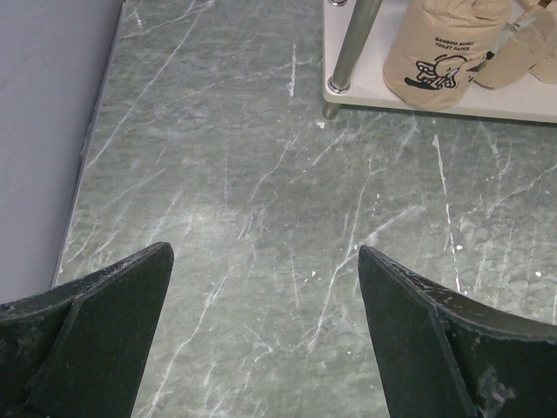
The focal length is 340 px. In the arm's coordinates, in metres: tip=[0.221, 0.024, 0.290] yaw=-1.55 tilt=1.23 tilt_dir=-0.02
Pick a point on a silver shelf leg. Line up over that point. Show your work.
Silver shelf leg: at (341, 83)
Spot straight below the gripper: (257, 308)
Offset right in the picture ≈ 0.099 m
Offset up in the picture ≈ 0.276 m
Picture right, in the arm's axes = (cos(yaw), sin(yaw)) = (cos(-1.55), sin(-1.55)) = (0.021, -1.000)
Picture up, in the arm's axes = (-sin(yaw), cos(yaw)) = (1.000, 0.021)
Move = offset right × picture right + offset up × picture up = 0.099 × (0.021, -1.000) + 0.276 × (1.000, 0.021) = (0.278, -0.093) m
Goal = tip + move = (0.221, 0.024) + (0.278, -0.093) = (0.499, -0.069) m
Distance to move = √(0.278² + (-0.093)²) = 0.293 m
Lined up before the move (within 0.02 m)? 0.293 ≥ 0.02, so no
